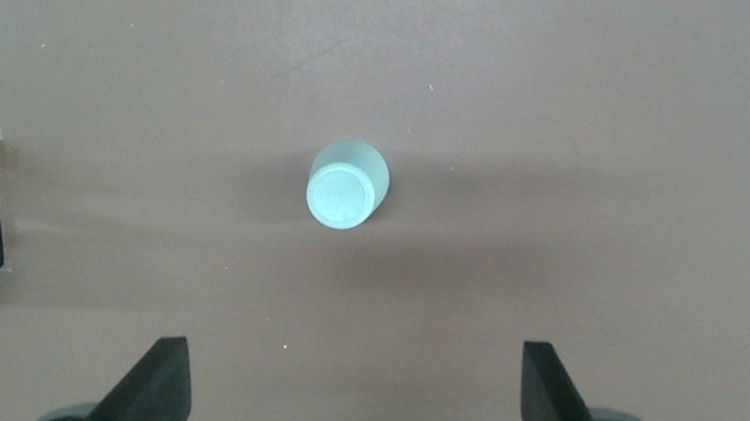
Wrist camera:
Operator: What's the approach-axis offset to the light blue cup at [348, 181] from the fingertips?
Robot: 0.295 meters.
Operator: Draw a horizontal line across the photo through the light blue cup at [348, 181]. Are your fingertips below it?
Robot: Yes.
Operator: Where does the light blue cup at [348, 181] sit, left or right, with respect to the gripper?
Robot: Left.
